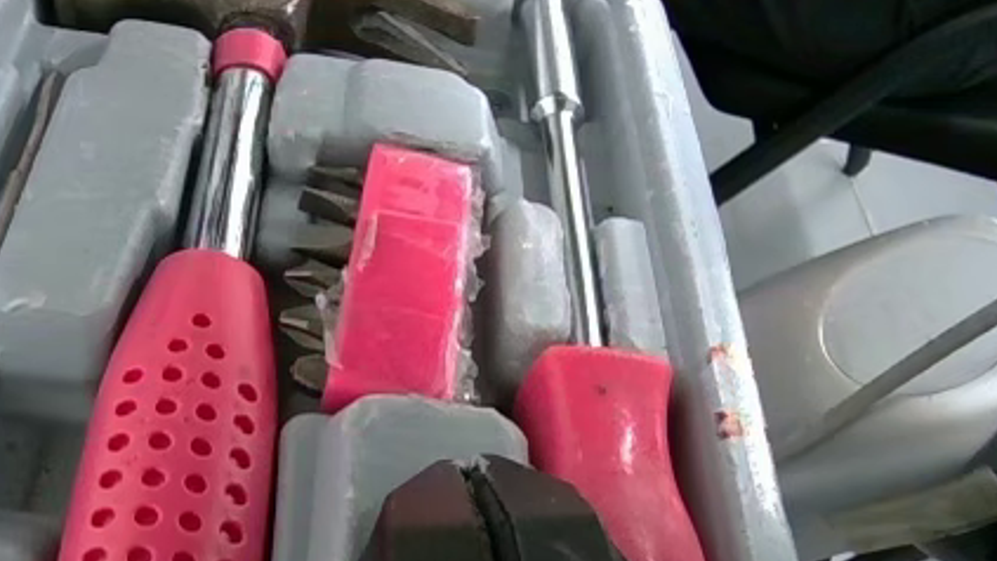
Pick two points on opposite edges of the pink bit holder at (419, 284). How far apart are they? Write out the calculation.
True size ≈ 1.8 cm
Opposite edges: (343, 276), (472, 291)
Apparent size = √((472 − 343)² + (291 − 276)²) = 130 px
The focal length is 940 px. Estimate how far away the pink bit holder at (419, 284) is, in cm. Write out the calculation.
Distance = focal length × true size / apparent size = 940 × 1.8 / 130 = 13.0 cm
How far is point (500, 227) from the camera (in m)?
0.141
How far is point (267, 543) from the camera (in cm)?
10.6
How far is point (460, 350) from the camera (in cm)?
12.2
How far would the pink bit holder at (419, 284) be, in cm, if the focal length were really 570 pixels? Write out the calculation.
Distance = focal length × true size / apparent size = 570 × 1.8 / 130 = 7.9 cm
